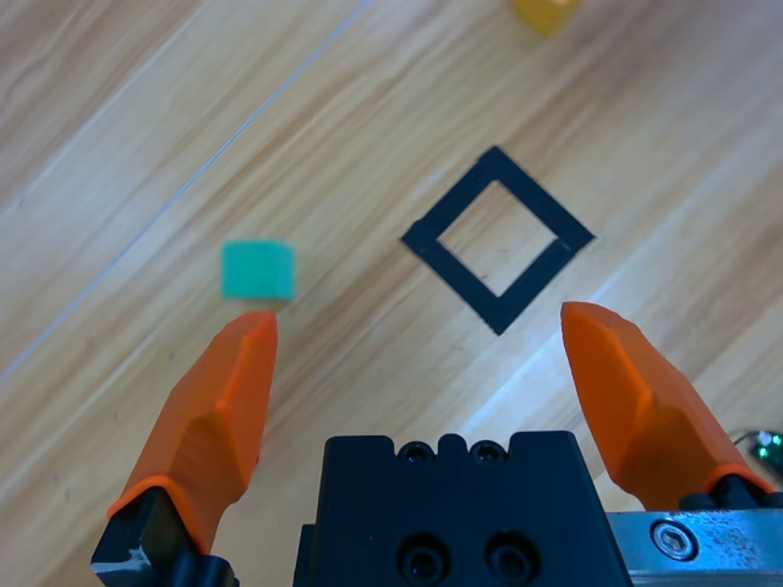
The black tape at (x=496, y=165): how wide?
0.100 metres.
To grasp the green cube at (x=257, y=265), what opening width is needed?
0.051 metres.
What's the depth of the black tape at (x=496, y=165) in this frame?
0.361 metres.
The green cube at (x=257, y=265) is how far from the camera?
0.332 metres.
